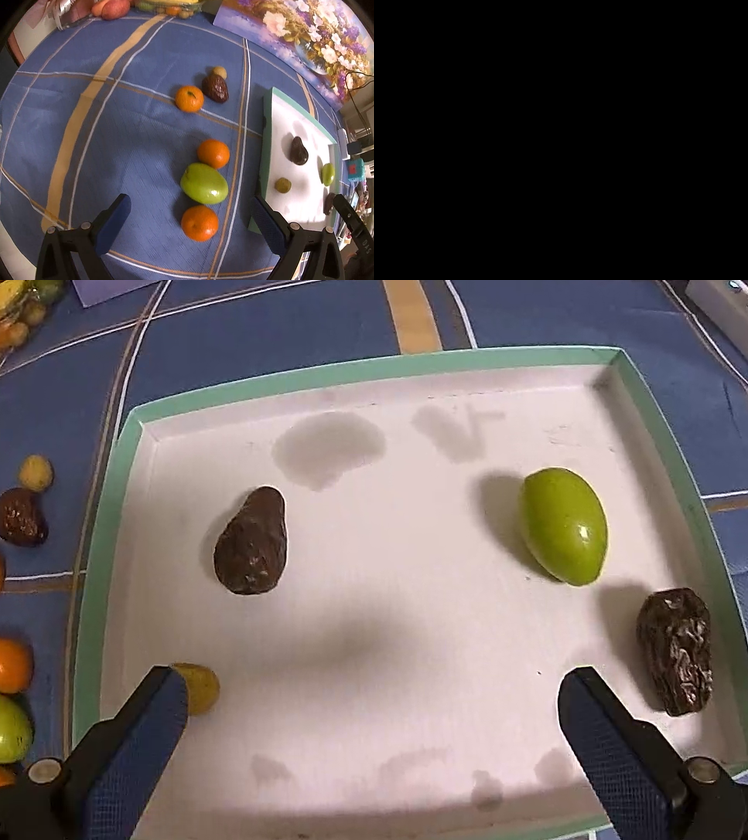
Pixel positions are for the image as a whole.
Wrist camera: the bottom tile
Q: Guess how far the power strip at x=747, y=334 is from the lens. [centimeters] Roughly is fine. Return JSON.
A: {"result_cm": 25}
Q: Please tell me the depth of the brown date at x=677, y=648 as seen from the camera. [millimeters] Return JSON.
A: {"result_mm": 156}
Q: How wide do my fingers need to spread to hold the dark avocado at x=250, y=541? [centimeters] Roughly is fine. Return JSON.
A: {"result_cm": 3}
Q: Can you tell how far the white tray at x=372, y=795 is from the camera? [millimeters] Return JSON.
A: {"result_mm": 173}
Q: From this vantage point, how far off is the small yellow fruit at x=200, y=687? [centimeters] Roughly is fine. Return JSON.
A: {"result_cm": 18}
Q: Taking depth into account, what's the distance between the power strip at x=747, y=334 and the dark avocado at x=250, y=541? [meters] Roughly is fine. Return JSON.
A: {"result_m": 0.38}
